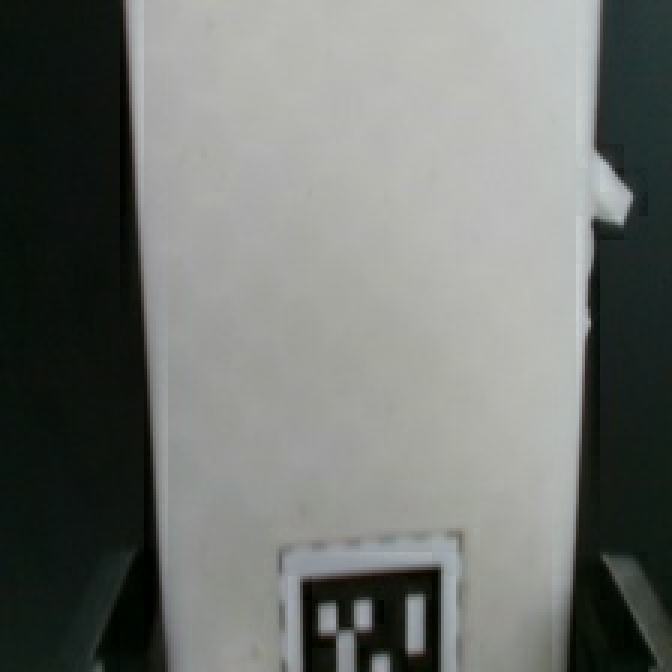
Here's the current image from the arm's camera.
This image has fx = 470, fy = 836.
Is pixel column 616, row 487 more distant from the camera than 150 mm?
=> yes
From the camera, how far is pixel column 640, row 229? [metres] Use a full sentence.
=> The estimated depth of pixel column 640, row 229 from the camera is 0.226 m.
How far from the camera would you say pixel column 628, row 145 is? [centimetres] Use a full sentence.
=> In this image, the depth of pixel column 628, row 145 is roughly 22.1 cm.
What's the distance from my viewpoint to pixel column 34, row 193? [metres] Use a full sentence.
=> The distance from the camera to pixel column 34, row 193 is 0.219 m.
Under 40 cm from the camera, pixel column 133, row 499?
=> yes
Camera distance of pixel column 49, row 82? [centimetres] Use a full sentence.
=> Pixel column 49, row 82 is at a depth of 21.4 cm.
